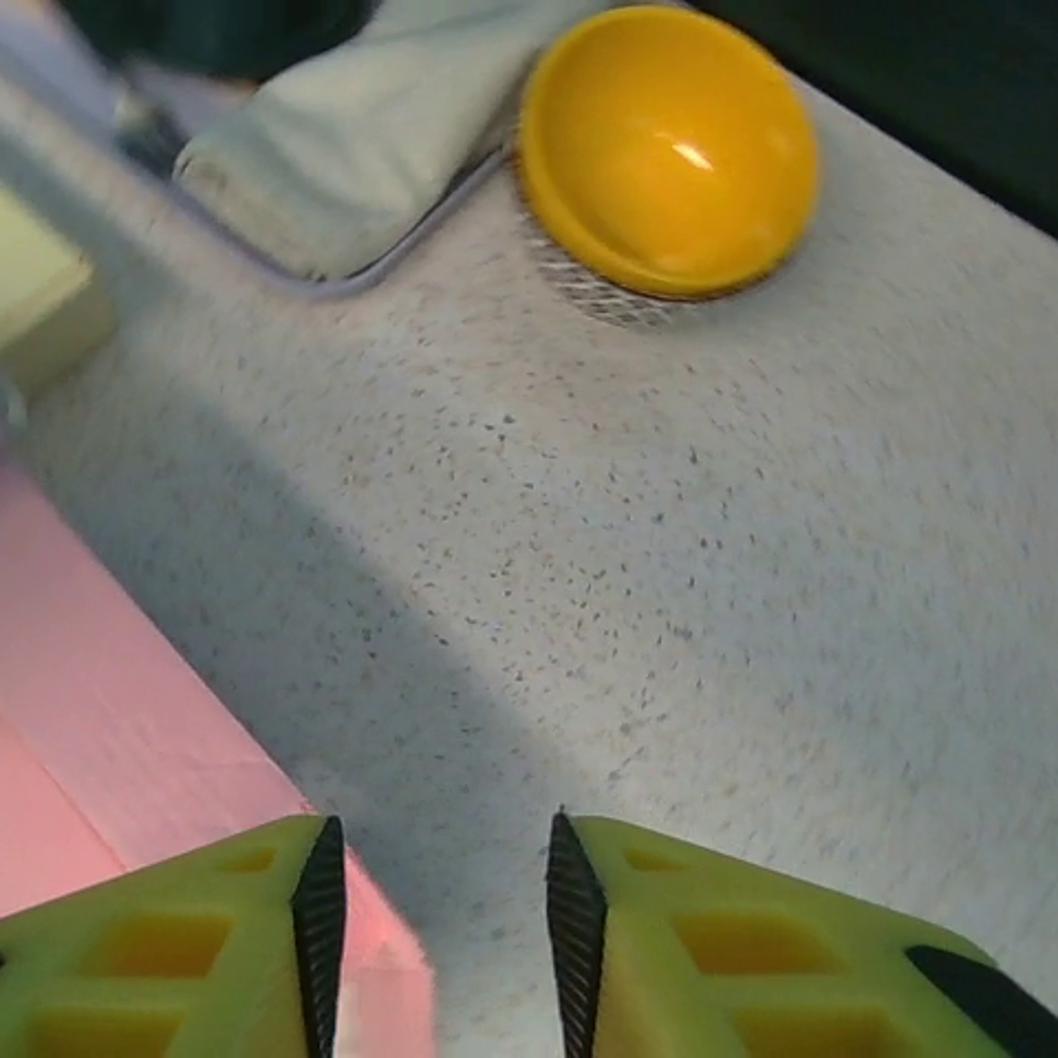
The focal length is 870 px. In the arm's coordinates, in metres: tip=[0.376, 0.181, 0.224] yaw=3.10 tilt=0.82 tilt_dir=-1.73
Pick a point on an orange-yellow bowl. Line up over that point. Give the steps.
Orange-yellow bowl: at (671, 148)
Spot straight below the gripper: (370, 860)
Offset right in the picture: about 0.111 m
Offset up in the picture: about 0.260 m
Picture right, in the arm's axes = (cos(yaw), sin(yaw)) = (cos(3.10), sin(3.10)) = (-0.999, 0.042)
Picture up, in the arm's axes = (-sin(yaw), cos(yaw)) = (-0.042, -0.999)
Move = offset right * picture right + offset up * picture up = 0.111 * (-0.999, 0.042) + 0.260 * (-0.042, -0.999) = (-0.122, -0.255) m
Goal = tip + move = (0.376, 0.181) + (-0.122, -0.255) = (0.254, -0.074) m
Distance to move = sqrt((-0.122)^2 + (-0.255)^2) = 0.283 m
Lined up before moving (within 0.02 m)? 0.283 >= 0.02, so no
